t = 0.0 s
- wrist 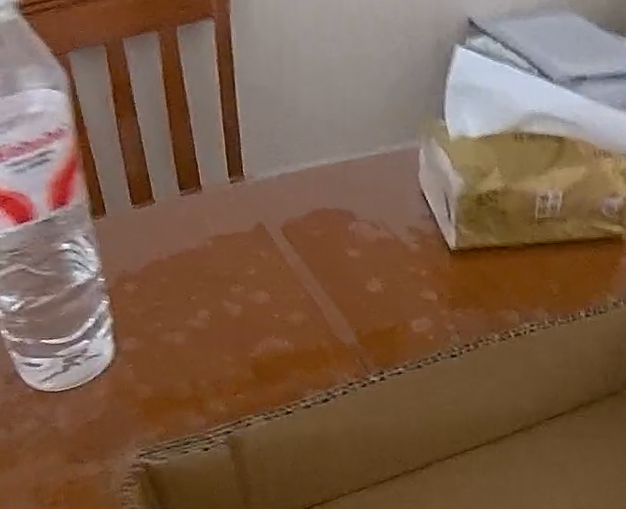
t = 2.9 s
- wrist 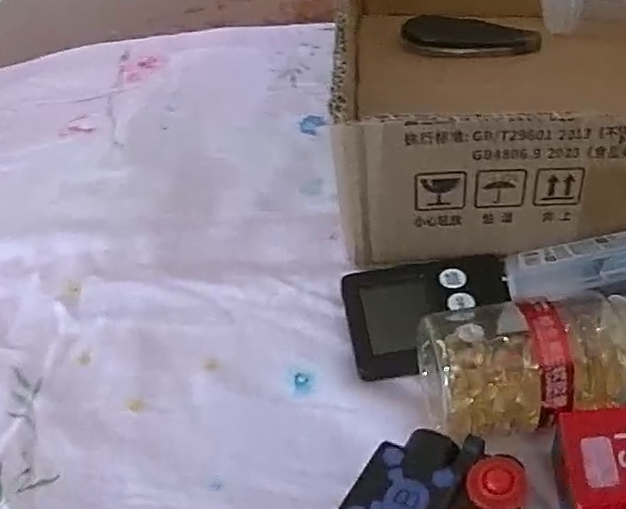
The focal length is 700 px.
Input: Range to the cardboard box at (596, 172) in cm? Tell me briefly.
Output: Somewhere near 25.9 centimeters.
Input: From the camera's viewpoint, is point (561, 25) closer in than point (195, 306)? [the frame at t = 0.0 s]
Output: no
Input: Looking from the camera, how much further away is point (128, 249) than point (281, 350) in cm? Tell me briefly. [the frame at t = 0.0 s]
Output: Something like 9.3 centimeters.
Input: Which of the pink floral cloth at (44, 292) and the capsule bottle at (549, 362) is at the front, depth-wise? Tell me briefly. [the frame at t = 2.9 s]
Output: I'd say the capsule bottle.
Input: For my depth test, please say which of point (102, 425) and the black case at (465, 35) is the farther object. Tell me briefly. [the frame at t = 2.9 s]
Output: the black case at (465, 35)
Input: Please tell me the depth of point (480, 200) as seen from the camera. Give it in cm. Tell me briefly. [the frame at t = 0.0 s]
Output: Roughly 42.8 centimeters from the viewpoint.
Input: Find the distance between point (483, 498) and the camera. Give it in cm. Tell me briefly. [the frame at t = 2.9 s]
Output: 19.1 centimeters.
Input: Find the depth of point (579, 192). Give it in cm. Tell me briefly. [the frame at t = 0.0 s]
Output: Depth: 43.2 centimeters.
